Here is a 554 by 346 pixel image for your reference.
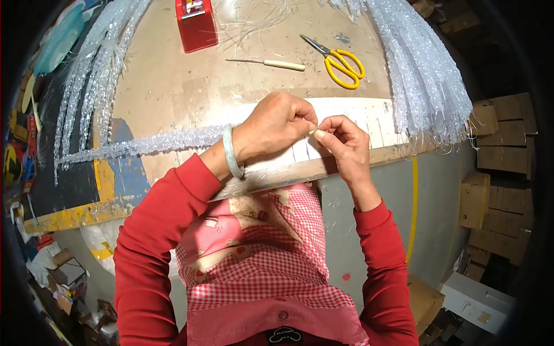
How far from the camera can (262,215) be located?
0.45 metres

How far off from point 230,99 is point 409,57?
1.536 feet

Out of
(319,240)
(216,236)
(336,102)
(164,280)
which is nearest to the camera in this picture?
(164,280)

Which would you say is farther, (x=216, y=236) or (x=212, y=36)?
(x=216, y=236)

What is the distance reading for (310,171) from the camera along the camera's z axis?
1.029ft

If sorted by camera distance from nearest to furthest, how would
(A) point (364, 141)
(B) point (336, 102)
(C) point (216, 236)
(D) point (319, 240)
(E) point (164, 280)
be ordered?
(E) point (164, 280)
(A) point (364, 141)
(B) point (336, 102)
(C) point (216, 236)
(D) point (319, 240)

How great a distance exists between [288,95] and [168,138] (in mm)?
189

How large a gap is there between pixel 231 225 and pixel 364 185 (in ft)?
0.90

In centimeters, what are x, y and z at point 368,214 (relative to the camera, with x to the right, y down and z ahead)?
(16.6, 6.8, 27.4)

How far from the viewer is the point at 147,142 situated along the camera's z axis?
231 mm

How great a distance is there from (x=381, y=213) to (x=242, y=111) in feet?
0.98

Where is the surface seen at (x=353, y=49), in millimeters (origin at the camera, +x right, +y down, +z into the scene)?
(197, -313, 322)

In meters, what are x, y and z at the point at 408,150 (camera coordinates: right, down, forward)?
(0.342, -0.064, 0.353)

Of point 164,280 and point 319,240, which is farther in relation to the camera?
point 319,240

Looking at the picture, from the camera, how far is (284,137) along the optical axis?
0.21 meters

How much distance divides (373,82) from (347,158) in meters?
0.26

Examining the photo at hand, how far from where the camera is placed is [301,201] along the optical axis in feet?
1.76

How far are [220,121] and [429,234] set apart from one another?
2.39 m

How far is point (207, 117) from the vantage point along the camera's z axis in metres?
0.28

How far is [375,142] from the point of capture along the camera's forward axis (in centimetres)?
33.3

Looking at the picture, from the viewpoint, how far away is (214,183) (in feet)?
0.68

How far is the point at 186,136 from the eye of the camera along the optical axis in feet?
0.80
